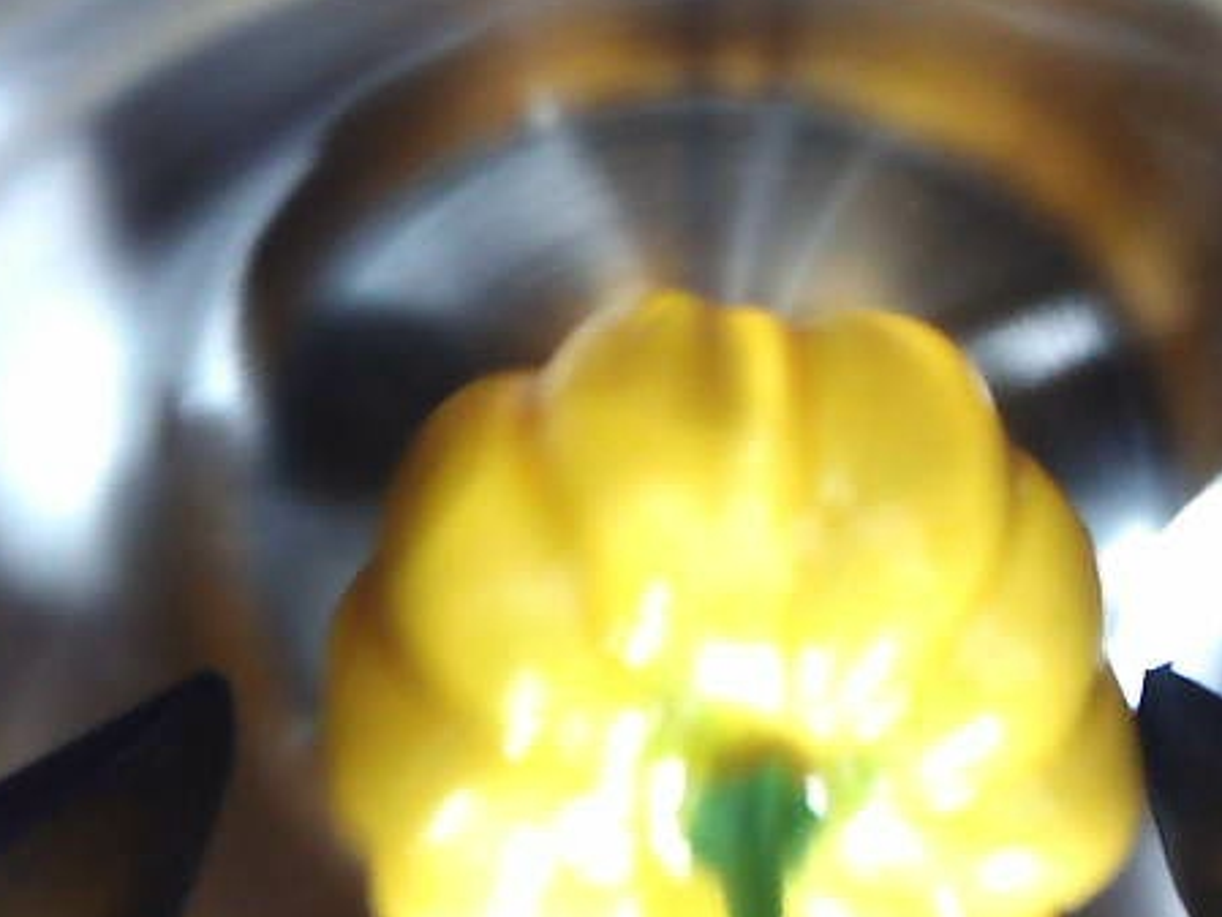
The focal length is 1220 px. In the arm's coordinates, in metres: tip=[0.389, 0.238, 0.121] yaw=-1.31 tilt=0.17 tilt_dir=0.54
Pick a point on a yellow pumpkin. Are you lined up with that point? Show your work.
Yellow pumpkin: at (730, 831)
Going straight down, the gripper lands at: (692, 710)
Gap right in the image ≈ 0.005 m
Gap up in the image ≈ 0.002 m
Image right, in the arm's axes = (cos(yaw), sin(yaw)) = (cos(-1.31), sin(-1.31)) = (0.258, -0.966)
Image up, in the arm's axes = (-sin(yaw), cos(yaw)) = (0.966, 0.258)
Move = gap right × image right + gap up × image up = 0.005 × (0.258, -0.966) + 0.002 × (0.966, 0.258) = (0.003, -0.004) m
Target = tip + move = (0.389, 0.238) + (0.003, -0.004) = (0.392, 0.234) m
Distance to move = √(0.003² + (-0.004)²) = 0.005 m
Lined up (within 0.02 m)? 0.005 < 0.02, so yes
